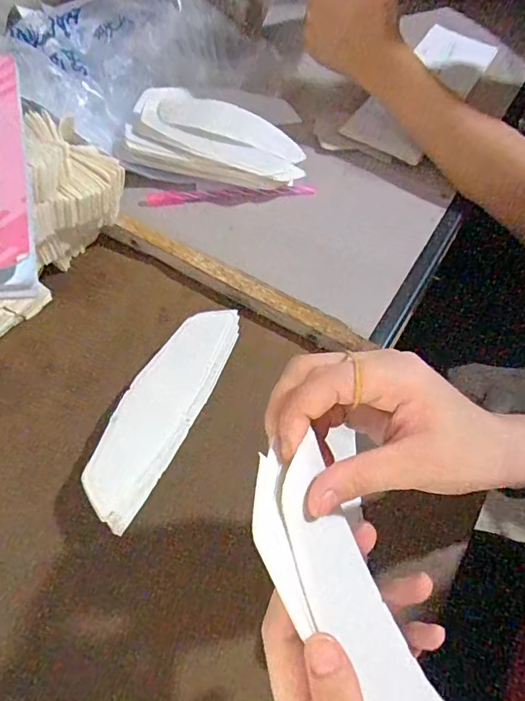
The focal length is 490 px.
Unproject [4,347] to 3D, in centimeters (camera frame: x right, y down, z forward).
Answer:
(-23.3, -0.3, 44.3)

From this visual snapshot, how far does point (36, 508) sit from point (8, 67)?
14.31 inches

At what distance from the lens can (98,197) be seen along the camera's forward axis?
0.424 metres

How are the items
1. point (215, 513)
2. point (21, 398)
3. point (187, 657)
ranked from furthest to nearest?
point (21, 398)
point (215, 513)
point (187, 657)

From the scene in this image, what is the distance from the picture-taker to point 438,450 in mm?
230

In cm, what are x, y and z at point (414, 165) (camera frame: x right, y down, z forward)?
(16.7, -20.4, 54.0)

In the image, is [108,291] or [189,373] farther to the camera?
[108,291]

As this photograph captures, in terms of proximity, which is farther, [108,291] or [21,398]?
[108,291]

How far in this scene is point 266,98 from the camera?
591mm

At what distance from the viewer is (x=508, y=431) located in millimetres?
257

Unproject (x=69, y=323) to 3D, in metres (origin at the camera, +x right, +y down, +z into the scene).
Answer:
(-0.179, -0.025, 0.457)

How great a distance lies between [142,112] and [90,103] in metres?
0.077

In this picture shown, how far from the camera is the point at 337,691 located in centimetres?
18.3

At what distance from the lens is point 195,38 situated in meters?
0.573

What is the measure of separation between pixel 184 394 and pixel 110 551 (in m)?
0.126

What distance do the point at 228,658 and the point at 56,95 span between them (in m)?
0.538

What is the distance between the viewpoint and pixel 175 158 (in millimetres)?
503

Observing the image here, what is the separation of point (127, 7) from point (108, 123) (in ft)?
0.408

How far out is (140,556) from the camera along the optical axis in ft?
1.158

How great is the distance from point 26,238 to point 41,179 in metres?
0.097

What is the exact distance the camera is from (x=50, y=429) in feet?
1.359

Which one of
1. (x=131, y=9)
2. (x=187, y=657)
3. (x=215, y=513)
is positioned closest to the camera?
(x=187, y=657)

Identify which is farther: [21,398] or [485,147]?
[485,147]
